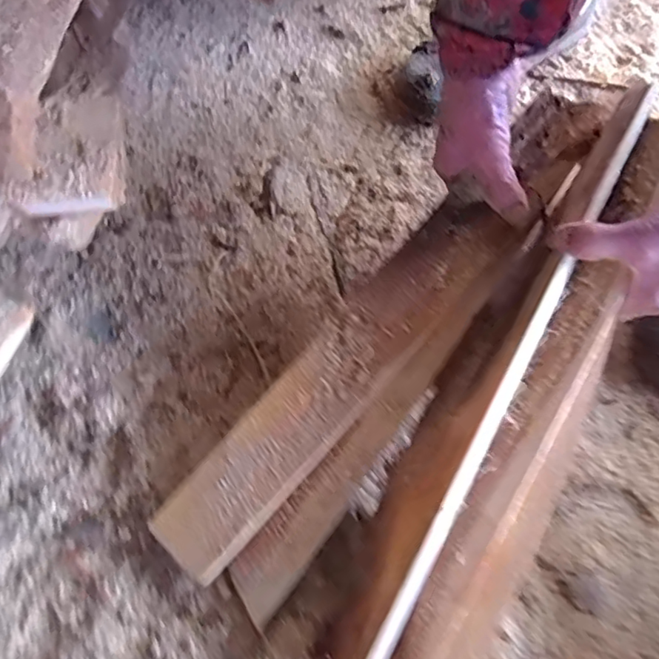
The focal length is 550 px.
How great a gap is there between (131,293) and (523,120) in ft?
1.240

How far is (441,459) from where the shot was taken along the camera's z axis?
0.375 meters

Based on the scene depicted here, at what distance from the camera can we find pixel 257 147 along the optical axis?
570 millimetres

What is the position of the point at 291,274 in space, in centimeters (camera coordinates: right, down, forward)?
(-3.7, -5.3, 52.6)

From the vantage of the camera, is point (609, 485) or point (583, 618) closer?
point (583, 618)

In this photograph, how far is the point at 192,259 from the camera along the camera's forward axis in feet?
1.732

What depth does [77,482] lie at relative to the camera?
1.497ft

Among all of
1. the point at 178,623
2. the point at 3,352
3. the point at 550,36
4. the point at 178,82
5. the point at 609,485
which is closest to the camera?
the point at 3,352

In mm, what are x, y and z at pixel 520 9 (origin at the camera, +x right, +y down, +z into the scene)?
(126, -211, 363)

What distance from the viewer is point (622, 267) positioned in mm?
373

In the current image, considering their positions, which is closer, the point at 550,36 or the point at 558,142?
the point at 550,36

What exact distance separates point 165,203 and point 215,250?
2.94 inches

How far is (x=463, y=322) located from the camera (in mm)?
423

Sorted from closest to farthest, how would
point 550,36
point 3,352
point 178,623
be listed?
point 3,352 < point 550,36 < point 178,623

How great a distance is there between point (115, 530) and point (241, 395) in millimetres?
146

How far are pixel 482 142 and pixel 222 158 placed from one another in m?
0.278

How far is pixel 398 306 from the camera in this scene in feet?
1.384

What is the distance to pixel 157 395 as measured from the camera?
478 millimetres

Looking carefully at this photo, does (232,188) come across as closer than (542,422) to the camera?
No

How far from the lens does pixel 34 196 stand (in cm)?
31.3

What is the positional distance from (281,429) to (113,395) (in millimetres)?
162

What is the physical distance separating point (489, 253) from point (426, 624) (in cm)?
26.9

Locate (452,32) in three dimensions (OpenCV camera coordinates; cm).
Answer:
(8.3, -20.1, 37.2)
